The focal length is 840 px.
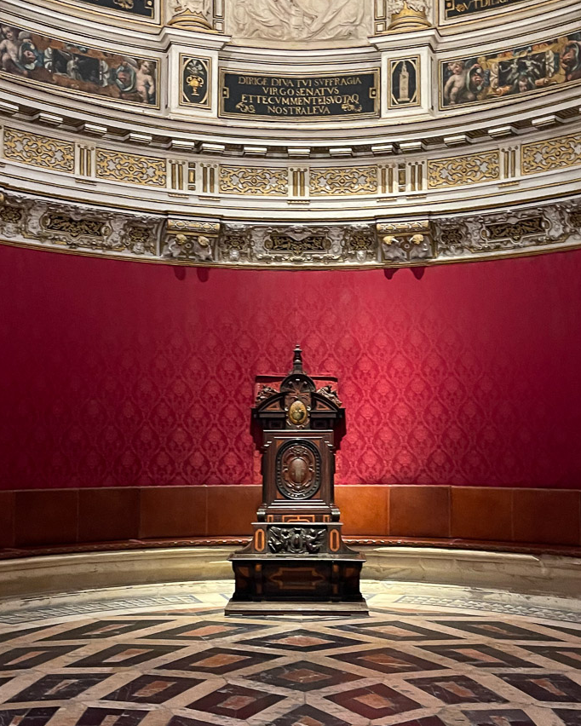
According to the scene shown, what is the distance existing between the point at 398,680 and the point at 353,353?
16.7 feet

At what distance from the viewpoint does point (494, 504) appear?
30.5ft

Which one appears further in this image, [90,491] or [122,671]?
[90,491]

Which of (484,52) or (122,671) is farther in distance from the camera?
(484,52)

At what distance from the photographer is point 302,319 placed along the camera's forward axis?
401 inches

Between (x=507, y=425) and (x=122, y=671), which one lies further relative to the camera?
(x=507, y=425)

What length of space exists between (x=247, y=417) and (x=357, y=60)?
4663mm

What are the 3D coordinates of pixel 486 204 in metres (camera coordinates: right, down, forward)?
(2.23, -1.80, 9.51)

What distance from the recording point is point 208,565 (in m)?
9.29

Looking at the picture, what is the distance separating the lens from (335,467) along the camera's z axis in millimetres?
9522

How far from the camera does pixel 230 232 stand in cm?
1018

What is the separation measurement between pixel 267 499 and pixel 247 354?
2061 millimetres

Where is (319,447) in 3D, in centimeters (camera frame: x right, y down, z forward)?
(30, 89, 880)

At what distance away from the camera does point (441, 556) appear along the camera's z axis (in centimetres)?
914

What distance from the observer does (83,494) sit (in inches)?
362

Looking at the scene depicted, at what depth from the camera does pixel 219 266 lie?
1011cm

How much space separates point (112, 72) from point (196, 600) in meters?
6.13

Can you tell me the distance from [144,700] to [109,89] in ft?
23.8

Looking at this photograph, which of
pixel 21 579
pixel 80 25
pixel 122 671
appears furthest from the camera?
pixel 80 25

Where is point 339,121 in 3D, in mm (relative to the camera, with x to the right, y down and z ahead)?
(615, -3014, 10492)

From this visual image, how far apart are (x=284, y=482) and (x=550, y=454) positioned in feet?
9.59

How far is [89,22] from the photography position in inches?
390

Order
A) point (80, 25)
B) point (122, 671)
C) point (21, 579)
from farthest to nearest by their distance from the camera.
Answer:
point (80, 25), point (21, 579), point (122, 671)
